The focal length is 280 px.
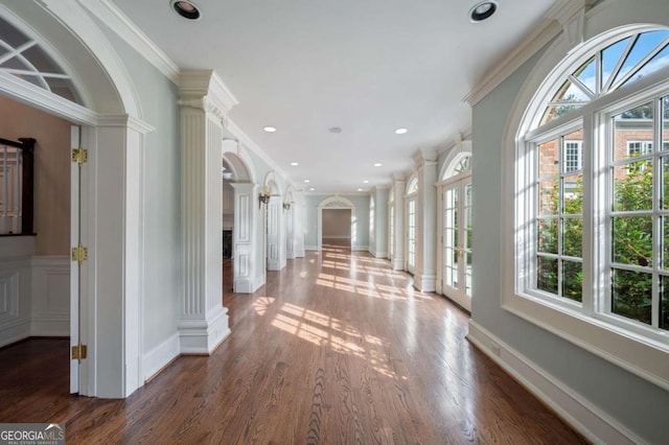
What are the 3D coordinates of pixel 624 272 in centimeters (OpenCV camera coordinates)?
(178, 30, 171)

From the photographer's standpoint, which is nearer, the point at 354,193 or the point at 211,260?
the point at 211,260

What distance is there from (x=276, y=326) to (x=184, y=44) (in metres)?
3.15

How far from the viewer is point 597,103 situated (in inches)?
70.6

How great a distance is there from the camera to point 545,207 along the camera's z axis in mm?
2338

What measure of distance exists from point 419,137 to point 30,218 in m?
5.22

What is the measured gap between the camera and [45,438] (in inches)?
68.6

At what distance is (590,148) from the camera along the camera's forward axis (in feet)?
6.05

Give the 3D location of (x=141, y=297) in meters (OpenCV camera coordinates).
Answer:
(-1.56, 0.60, 2.26)

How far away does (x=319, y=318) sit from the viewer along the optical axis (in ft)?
13.0

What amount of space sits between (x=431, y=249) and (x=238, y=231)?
379 centimetres

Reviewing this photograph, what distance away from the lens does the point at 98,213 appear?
2.08 metres

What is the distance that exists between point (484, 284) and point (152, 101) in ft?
11.8

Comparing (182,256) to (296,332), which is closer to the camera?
(182,256)

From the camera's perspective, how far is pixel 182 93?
2.75 meters

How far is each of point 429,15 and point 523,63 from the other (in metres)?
1.00

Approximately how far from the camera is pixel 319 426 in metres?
1.82

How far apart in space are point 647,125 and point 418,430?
7.46 ft

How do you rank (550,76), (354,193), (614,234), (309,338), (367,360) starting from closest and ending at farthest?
(614,234)
(550,76)
(367,360)
(309,338)
(354,193)

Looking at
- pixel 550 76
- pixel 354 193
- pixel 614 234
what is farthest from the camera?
pixel 354 193

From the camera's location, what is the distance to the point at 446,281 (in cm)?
512

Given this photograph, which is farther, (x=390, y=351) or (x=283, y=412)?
(x=390, y=351)

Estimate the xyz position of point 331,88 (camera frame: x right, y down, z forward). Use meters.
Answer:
(-0.03, -1.42, 2.94)
